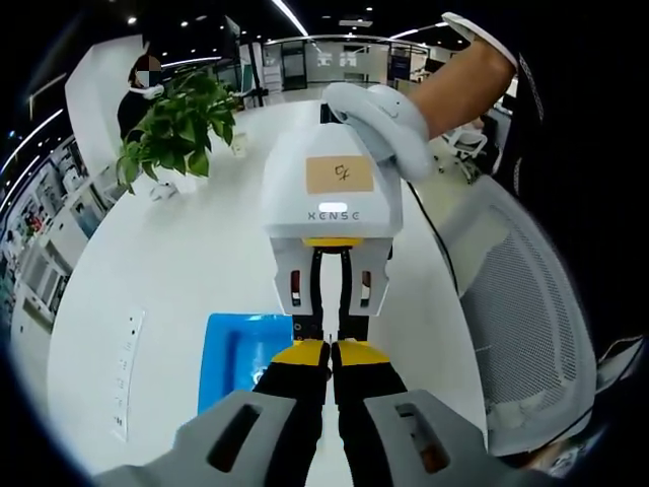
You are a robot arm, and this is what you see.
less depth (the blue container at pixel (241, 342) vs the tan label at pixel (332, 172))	tan label
